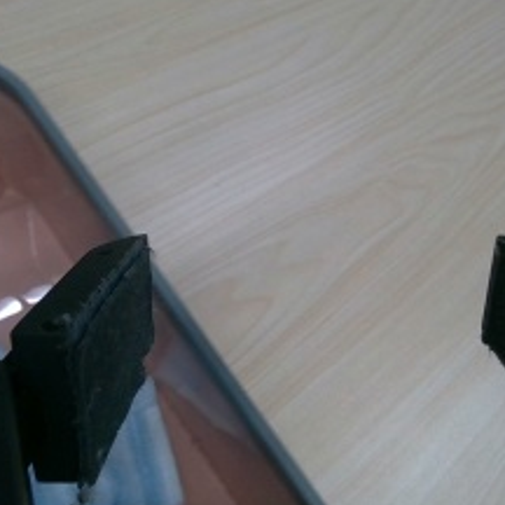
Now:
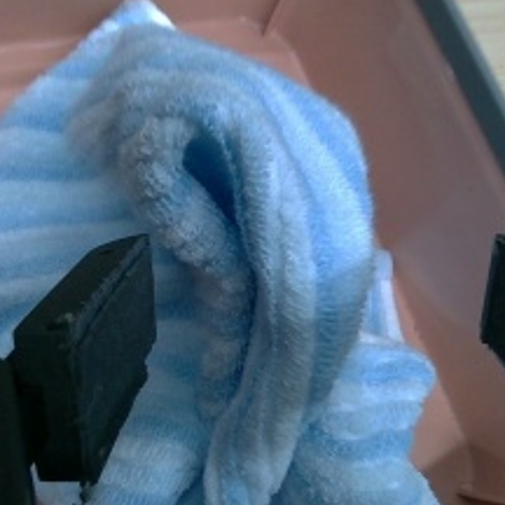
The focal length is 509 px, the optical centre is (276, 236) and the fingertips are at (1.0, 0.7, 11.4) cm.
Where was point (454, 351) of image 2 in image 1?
[229, 459]
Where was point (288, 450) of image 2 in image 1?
out of view
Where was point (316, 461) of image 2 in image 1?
out of view
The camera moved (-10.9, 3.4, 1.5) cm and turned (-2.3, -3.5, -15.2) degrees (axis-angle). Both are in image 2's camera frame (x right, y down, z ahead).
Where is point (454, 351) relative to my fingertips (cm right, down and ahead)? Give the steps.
In image 1: (229, 459)
Lens distortion: small
With the camera's turn undone = (229, 459) rotated by (2.3, 3.5, 15.2) degrees = (208, 418)
Disparity in x = 208 - 454 = -246 px
Pixels from centre = 208 - 276 = -68 px
Depth = (focal length · move right - pixels from centre · move ahead) / disparity = (509 · (-10.9) - (-68) · 1.5) / (-246) = (-5548.1 - (-102)) / (-246) = -5446.1 / (-246) = 22.1 cm
Right of the camera = (x - centre x) · depth / focal length = (454 - 276) · 22.1 / 509 = 7.7 cm
Down from the camera = (y - centre y) · depth / focal length = (351 - 236) · 22.1 / 509 = 5.0 cm
From the fingertips = (right, down, depth) - fingertips = (7.7, 5.0, 22.1) - (1.0, 0.7, 11.4) = (6.7, 4.3, 10.7) cm
Between the fingers? no
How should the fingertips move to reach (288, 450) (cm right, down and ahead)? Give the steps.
In image 1: out of view, so can't triangulate
Depth ≈ 11.9 cm
Right of the camera = (x - centre x) · depth / focal length = (288 - 276) · 11.9 / 509 = 0.3 cm
Down from the camera = (y - centre y) · depth / focal length = (450 - 236) · 11.9 / 509 = 5.0 cm
From the fingertips = (right, down, depth) - fingertips = (0.3, 5.0, 11.9) - (1.0, 0.7, 11.4) = (-0.7, 4.3, 0.5) cm
Between the fingers? no
